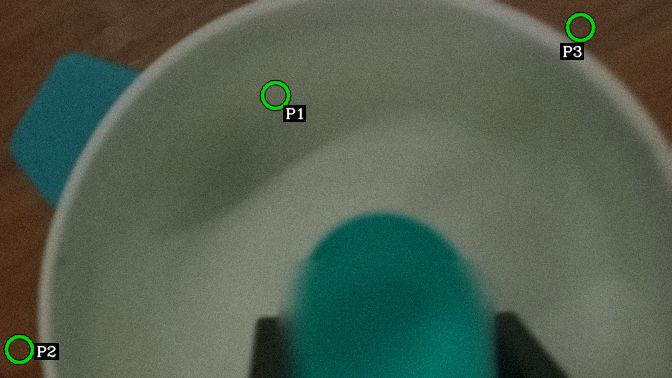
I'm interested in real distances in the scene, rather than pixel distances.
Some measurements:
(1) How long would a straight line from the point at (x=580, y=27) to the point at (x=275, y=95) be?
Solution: approximately 7.6 cm
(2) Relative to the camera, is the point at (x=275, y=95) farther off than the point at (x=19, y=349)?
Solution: no
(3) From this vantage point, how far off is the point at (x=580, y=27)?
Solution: approximately 21.6 cm
